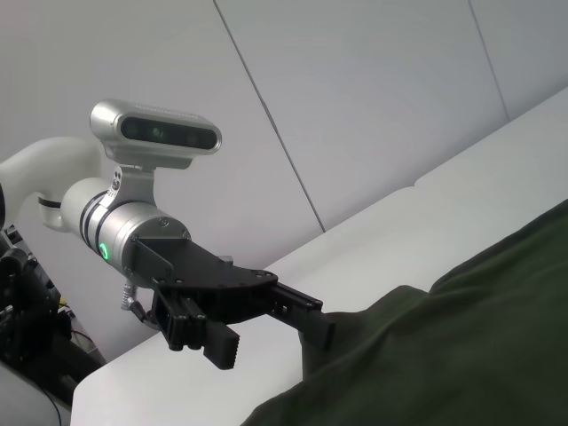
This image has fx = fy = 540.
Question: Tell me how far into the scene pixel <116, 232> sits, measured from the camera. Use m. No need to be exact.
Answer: That's 0.41 m.

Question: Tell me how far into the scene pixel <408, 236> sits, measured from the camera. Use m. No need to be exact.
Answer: That's 0.72 m.

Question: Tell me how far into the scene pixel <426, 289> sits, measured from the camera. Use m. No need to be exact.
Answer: That's 0.58 m.

